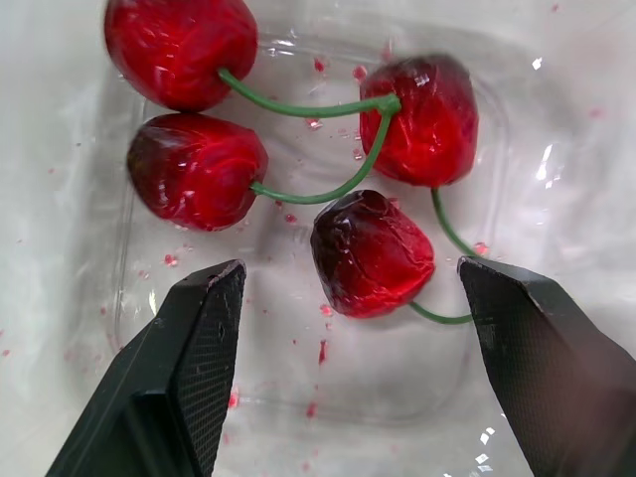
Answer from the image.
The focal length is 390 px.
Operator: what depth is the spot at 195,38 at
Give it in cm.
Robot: 8.3cm
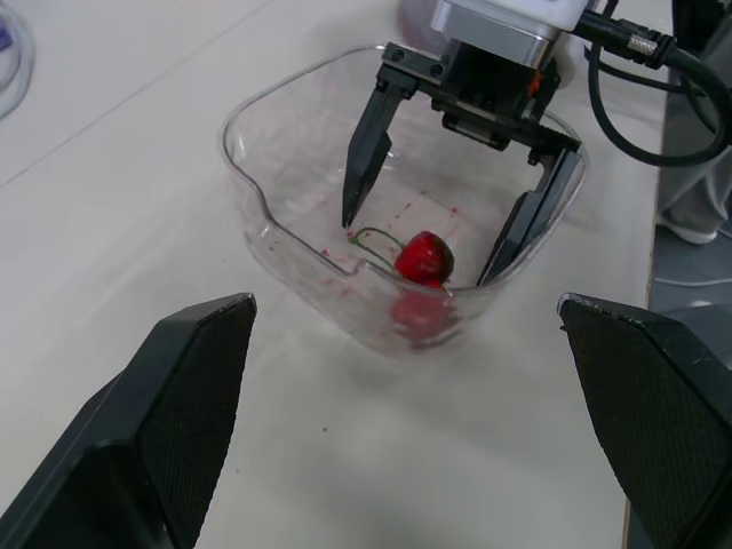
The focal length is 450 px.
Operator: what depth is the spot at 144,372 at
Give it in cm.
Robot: 6.3cm
